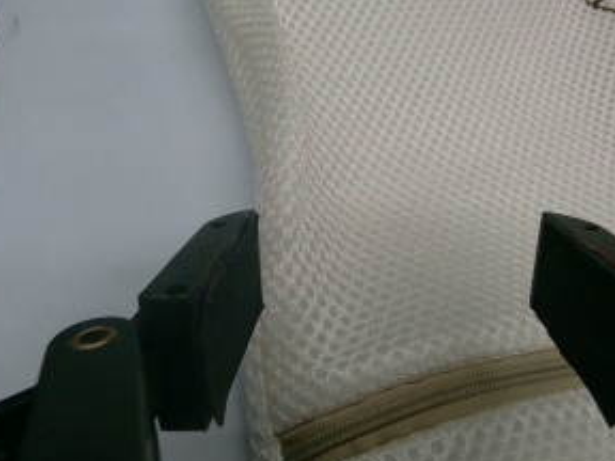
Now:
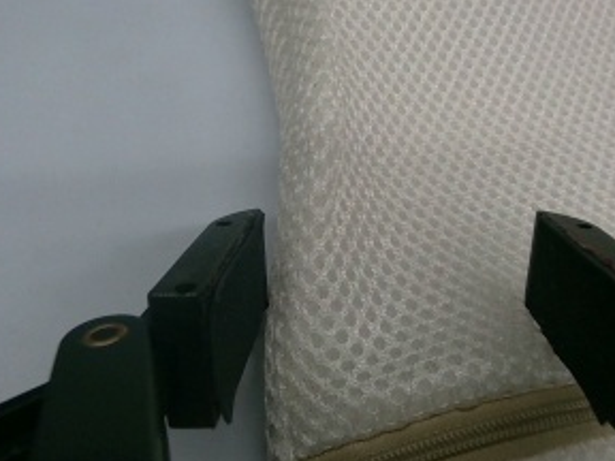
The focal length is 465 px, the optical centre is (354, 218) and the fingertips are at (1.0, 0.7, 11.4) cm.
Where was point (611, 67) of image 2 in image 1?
[530, 110]
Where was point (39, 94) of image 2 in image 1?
[49, 151]
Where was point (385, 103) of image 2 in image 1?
[341, 146]
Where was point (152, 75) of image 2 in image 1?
[145, 133]
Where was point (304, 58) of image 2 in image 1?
[272, 112]
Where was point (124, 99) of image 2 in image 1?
[122, 153]
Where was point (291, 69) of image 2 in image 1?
[262, 121]
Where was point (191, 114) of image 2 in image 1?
[178, 163]
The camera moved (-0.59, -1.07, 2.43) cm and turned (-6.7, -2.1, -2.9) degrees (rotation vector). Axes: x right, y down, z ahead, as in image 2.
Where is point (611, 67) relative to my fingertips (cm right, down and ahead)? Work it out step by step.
In image 1: (530, 110)
Lens distortion: small
Corrected for the turn = (530, 110) rotated by (6.7, 2.1, 2.9) degrees = (563, 59)
Parallax in x = 563 - 611 = -48 px
Pixels from centre = 563 - 354 = 209 px
Depth = (focal length * move right - pixels from centre * move ahead) / parallax = (465 * (-0.59) - 209 * 2.43) / (-48) = (-274.35 - 507.87) / (-48) = -782.22 / (-48) = 16.3 cm
Right of the camera = (x - centre x) * depth / focal length = (611 - 354) * 16.3 / 465 = 9.0 cm
Down from the camera = (y - centre y) * depth / focal length = (67 - 218) * 16.3 / 465 = -5.3 cm
From the fingertips = (right, down, depth) - fingertips = (9.0, -5.3, 16.3) - (1.0, 0.7, 11.4) = (8.0, -6.0, 4.9) cm
If I closed now, would that point be between the fingertips? no
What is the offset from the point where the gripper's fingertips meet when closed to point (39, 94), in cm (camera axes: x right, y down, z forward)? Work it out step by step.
In image 1: (49, 151)
Lens distortion: small
Corrected for the turn = (49, 151) rotated by (6.7, 2.1, 2.9) degrees = (71, 81)
Parallax in x = 71 - 39 = 32 px
Pixels from centre = 71 - 354 = -283 px
Depth = (focal length * move right - pixels from centre * move ahead) / parallax = (465 * (-0.59) - (-283) * 2.43) / 32 = (-274.35 - (-687.69)) / 32 = 413.34 / 32 = 12.9 cm
Right of the camera = (x - centre x) * depth / focal length = (39 - 354) * 12.9 / 465 = -8.7 cm
Down from the camera = (y - centre y) * depth / focal length = (94 - 218) * 12.9 / 465 = -3.4 cm
From the fingertips = (right, down, depth) - fingertips = (-8.7, -3.4, 12.9) - (1.0, 0.7, 11.4) = (-9.7, -4.1, 1.5) cm
If I closed now, would that point be between the fingertips? no
